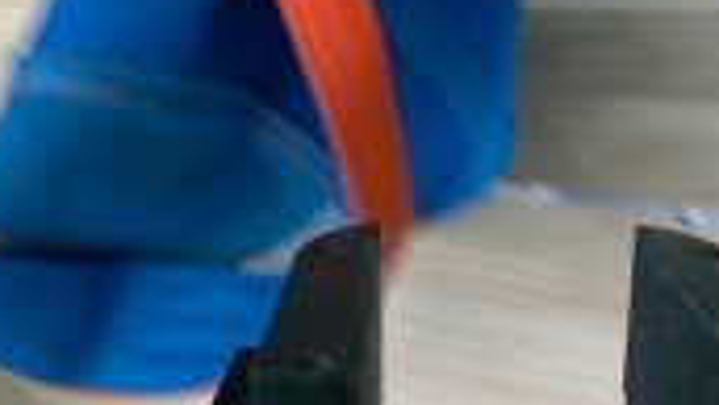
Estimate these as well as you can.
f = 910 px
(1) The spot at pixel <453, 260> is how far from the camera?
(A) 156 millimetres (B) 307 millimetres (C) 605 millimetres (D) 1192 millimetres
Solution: (B)
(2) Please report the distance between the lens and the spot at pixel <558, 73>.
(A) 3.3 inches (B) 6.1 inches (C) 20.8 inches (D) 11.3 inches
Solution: (D)
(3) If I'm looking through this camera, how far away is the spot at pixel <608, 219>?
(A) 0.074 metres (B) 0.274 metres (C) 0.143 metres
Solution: (B)
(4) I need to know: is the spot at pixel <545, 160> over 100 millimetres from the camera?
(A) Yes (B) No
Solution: (A)
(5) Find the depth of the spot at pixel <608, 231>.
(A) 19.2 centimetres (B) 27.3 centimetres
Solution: (B)
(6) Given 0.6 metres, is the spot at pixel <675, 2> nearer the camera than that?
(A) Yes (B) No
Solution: (A)
